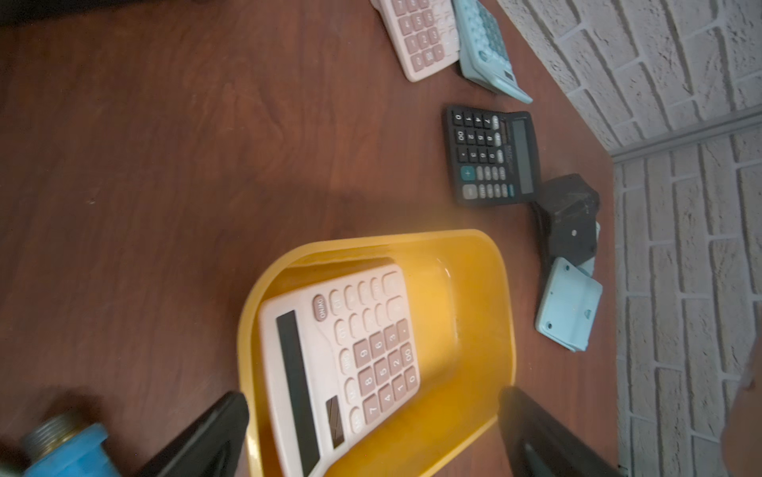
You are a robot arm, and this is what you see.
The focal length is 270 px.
For someone standing behind the camera and facing the same way, is the black calculator at (493, 159) to their left or right of the white calculator at (342, 375)?
A. right
B. left
A
Tallying items from right to left across the image, does the white calculator at (342, 375) get tallied before the black calculator at (493, 159)?
A. yes
B. no
B
In top-left-origin pixel coordinates, is the y of the black calculator at (493, 159) minus the y of the pink-keyed calculator at (419, 22) negative or positive?
A. positive
B. negative
A
